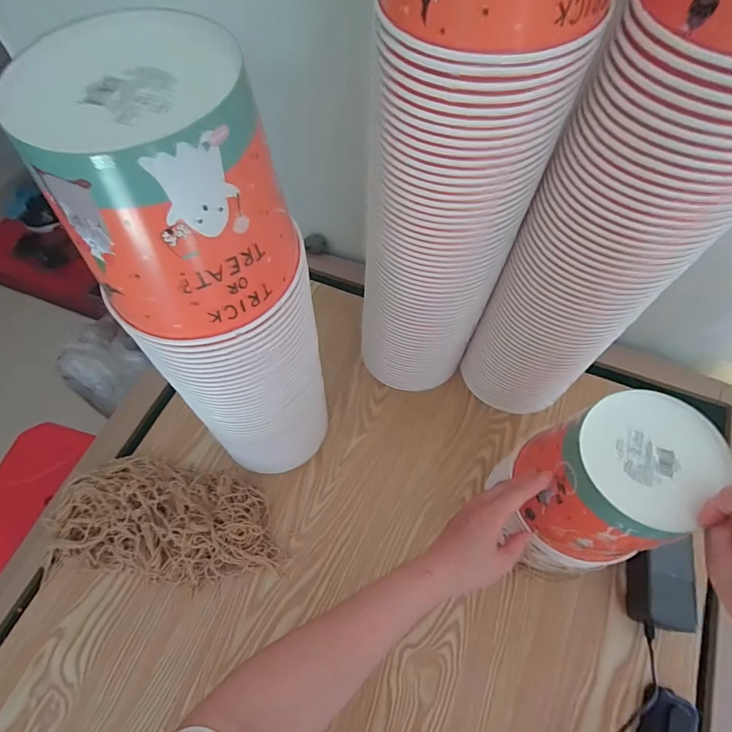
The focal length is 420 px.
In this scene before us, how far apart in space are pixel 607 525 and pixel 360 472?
317mm

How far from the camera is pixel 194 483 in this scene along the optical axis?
0.553 m

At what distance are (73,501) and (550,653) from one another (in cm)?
63.8

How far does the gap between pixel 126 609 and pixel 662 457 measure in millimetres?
640

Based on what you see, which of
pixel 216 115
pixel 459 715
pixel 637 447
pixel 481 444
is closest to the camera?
pixel 216 115

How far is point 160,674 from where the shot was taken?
46.7 cm

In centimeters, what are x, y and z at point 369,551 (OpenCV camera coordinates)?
(0.4, 25.4, 54.8)

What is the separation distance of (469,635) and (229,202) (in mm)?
544

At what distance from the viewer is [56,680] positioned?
0.462m

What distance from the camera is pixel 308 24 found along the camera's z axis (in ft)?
2.133

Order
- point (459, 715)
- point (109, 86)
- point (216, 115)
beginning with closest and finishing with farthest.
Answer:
point (216, 115) → point (109, 86) → point (459, 715)

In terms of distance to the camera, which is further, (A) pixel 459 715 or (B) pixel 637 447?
(A) pixel 459 715

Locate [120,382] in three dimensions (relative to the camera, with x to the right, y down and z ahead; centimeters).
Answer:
(-56.6, 4.0, 92.2)

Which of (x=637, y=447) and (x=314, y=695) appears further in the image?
(x=637, y=447)

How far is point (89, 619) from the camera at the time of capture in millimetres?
497

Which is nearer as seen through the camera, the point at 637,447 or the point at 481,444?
the point at 637,447

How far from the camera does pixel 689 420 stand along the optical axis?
1.317ft

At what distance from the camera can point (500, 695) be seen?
1.546 ft

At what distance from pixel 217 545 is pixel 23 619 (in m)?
0.285

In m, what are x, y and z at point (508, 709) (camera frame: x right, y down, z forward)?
(0.167, 0.406, 0.465)

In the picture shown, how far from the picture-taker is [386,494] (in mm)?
587

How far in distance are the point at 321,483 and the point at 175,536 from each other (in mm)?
206

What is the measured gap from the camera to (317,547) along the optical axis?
54.7 cm
